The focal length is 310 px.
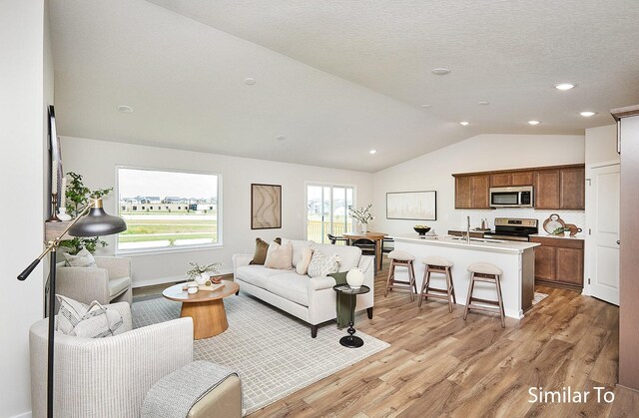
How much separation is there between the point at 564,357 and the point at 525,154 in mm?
4561

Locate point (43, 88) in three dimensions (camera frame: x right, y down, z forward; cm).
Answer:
(-184, -81, 204)

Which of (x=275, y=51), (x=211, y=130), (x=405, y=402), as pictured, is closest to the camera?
(x=405, y=402)

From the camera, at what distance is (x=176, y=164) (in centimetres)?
579

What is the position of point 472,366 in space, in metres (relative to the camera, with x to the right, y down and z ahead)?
(1.37, 1.41, 2.74)

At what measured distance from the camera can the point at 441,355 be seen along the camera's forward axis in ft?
9.63

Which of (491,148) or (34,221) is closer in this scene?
(34,221)

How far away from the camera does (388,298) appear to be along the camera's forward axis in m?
4.70

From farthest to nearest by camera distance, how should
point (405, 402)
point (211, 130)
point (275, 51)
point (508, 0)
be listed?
point (211, 130), point (275, 51), point (405, 402), point (508, 0)

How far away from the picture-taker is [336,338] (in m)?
3.30

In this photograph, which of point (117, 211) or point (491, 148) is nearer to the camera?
point (117, 211)

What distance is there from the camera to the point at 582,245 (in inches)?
200

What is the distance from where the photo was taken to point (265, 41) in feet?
9.57

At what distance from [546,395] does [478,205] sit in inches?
197

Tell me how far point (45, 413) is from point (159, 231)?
436 cm

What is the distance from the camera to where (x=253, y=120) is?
5004mm

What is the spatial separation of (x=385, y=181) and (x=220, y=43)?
272 inches

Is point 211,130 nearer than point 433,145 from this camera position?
Yes

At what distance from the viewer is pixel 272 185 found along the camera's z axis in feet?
23.5

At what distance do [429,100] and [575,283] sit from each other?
401 centimetres

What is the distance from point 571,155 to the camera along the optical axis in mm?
5598

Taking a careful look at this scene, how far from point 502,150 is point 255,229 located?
18.6 feet

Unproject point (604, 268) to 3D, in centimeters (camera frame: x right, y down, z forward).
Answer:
(433, 91, 465)
